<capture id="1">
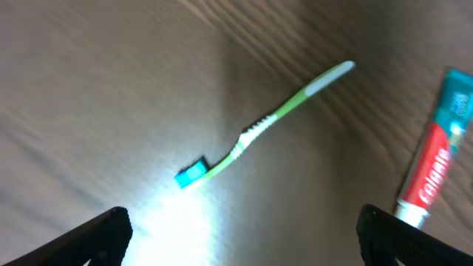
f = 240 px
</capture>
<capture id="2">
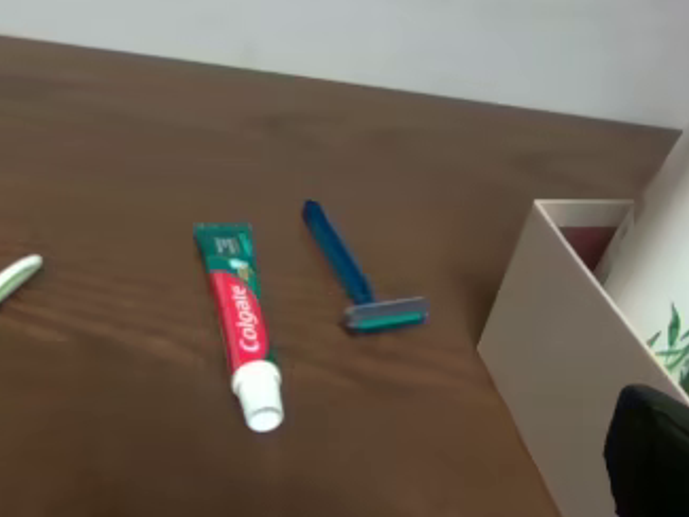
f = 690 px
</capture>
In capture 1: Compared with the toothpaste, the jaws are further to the left in the image.
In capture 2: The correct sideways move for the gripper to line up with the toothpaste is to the left.
